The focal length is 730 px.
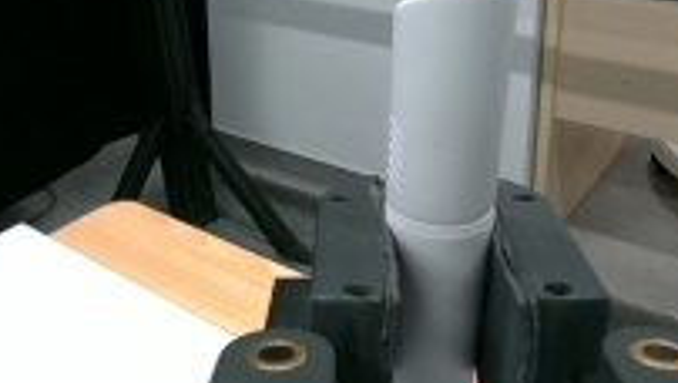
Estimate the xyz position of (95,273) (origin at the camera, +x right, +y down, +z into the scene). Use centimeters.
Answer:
(-18.4, 6.2, 56.0)

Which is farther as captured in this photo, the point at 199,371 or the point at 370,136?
the point at 370,136

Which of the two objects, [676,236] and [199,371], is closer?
[199,371]

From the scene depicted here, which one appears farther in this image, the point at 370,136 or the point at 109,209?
the point at 370,136

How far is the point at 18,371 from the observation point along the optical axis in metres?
0.474

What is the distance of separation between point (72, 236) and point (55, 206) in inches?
54.35

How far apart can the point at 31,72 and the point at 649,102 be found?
1.200 metres

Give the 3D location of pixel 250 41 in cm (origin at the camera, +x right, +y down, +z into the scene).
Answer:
(-21.9, -37.2, 182.4)

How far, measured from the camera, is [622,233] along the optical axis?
1661mm

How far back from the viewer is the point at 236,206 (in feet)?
6.002

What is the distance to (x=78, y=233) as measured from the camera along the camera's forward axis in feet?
2.131

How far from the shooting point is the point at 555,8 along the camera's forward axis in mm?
1329

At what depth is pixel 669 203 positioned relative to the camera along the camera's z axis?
5.766ft

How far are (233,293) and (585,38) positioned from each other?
101.1cm

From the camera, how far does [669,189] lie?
1.808m

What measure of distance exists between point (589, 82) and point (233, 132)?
3.286 ft

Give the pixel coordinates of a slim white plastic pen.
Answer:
(441, 277)

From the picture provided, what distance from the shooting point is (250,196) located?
1.623 meters
